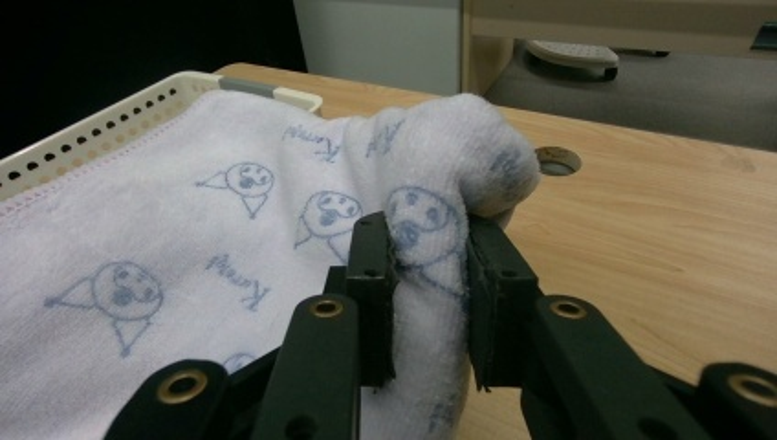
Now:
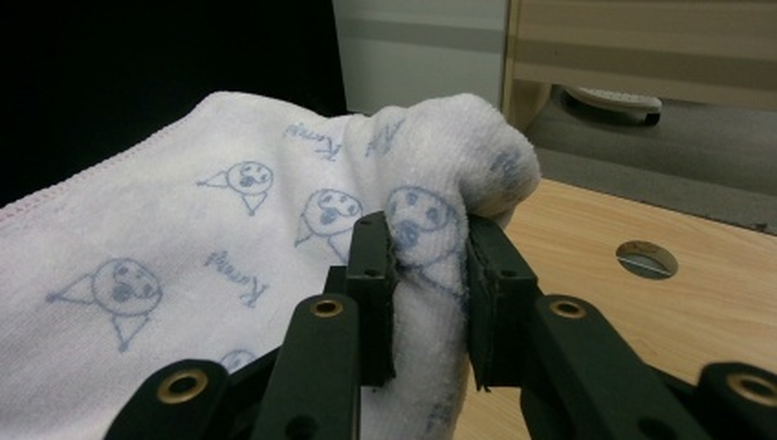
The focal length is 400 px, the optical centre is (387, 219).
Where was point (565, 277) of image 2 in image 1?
hidden
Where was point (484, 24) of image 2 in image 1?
out of view
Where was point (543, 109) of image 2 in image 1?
[506, 68]
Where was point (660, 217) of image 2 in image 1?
[573, 127]
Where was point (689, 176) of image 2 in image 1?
[643, 127]
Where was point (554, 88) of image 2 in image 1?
[516, 46]
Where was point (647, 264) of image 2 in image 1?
[559, 170]
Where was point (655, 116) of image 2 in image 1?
[612, 71]
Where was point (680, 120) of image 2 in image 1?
[637, 73]
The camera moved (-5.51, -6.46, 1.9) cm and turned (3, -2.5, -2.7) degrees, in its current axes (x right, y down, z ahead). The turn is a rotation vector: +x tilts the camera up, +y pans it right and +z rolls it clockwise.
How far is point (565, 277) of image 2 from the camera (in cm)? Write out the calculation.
Match in image 1: hidden, so can't triangulate
Estimated depth ≈ 35.6 cm
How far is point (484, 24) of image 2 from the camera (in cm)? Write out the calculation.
Match in image 1: out of view, so can't triangulate
Estimated depth ≈ 128.8 cm
